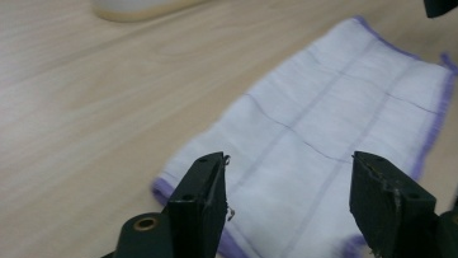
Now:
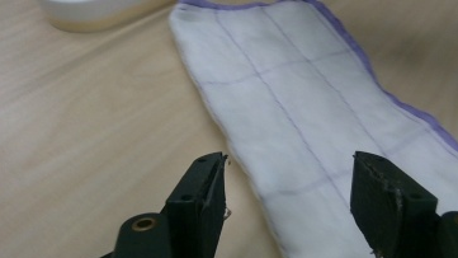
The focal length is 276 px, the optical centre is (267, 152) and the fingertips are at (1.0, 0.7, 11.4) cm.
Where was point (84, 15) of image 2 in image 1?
[124, 7]
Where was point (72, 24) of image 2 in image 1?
[113, 14]
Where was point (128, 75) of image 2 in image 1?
[155, 53]
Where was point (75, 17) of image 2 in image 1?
[116, 8]
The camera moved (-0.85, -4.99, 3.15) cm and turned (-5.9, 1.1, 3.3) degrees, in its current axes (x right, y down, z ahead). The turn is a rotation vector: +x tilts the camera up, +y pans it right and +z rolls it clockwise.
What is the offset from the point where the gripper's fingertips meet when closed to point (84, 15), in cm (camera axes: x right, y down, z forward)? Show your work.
Match in image 1: (124, 7)
Lens distortion: small
With the camera's turn undone = (124, 7) rotated by (5.9, -1.1, -3.3) degrees = (98, -24)
Disparity in y = -24 − 15 = -39 px
Pixels from centre = -24 − 152 = -176 px
Depth = (focal length × move down − pixels from centre × move ahead) ÷ disparity = (276 × (-4.99) − (-176) × 3.15) ÷ (-39) = (-1377.24 − (-554.4)) ÷ (-39) = -822.84 ÷ (-39) = 21.1 cm
Right of the camera ≈ -14.1 cm
Down from the camera ≈ -10.6 cm
Offset = (right, down, depth) − fingertips = (-14.1, -10.6, 21.1) − (1.0, 0.7, 11.4) = (-15.1, -11.3, 9.7) cm
Between the fingers? no
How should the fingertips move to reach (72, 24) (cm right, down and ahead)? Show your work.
Match in image 1: (113, 14)
Lens distortion: small
With the camera's turn undone = (113, 14) rotated by (5.9, -1.1, -3.3) degrees = (88, -15)
Disparity in y = -15 − 24 = -39 px
Pixels from centre = -15 − 152 = -167 px
Depth = (focal length × move down − pixels from centre × move ahead) ÷ disparity = (276 × (-4.99) − (-167) × 3.15) ÷ (-39) = (-1377.24 − (-526.05)) ÷ (-39) = -851.19 ÷ (-39) = 21.8 cm
Right of the camera ≈ -15.5 cm
Down from the camera ≈ -10.3 cm
Offset = (right, down, depth) − fingertips = (-15.5, -10.3, 21.8) − (1.0, 0.7, 11.4) = (-16.5, -11.0, 10.4) cm
Between the fingers? no
